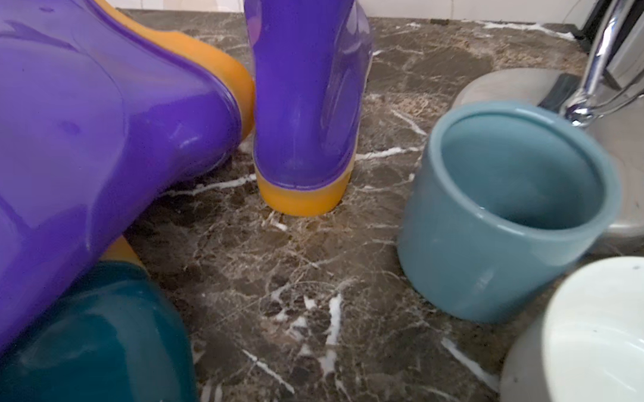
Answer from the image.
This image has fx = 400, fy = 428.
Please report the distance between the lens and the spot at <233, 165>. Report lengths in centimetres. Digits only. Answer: 26.3
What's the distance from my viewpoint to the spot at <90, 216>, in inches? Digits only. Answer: 5.5
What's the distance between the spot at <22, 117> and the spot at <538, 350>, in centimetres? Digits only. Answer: 21.4
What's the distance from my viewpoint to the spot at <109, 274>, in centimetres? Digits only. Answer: 15.5
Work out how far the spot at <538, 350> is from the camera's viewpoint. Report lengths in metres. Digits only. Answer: 0.151
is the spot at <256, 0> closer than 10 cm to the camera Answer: No
